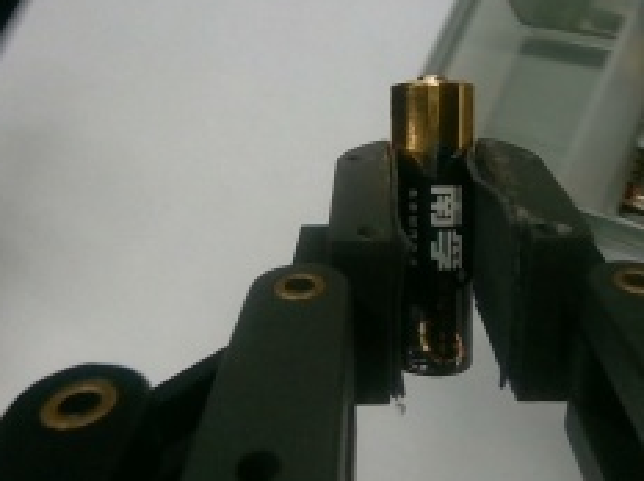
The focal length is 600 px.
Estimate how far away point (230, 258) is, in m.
0.237
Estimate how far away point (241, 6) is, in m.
0.284
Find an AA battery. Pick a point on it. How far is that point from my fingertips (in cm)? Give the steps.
Where the fingertips would meet: at (436, 242), depth ≈ 11.2 cm
AA battery: at (432, 103), depth ≈ 10.3 cm
Ahead = object depth - fingertip depth = 10.3 - 11.2 = -0.9 cm
Right of the fingertips ≈ -0.1 cm
Down from the fingertips ≈ -2.4 cm
Straight-line distance = √(ahead² + right² + down²) = √((-0.9)² + (-0.1)² + (-2.4)²) = 2.6 cm
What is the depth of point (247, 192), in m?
0.243
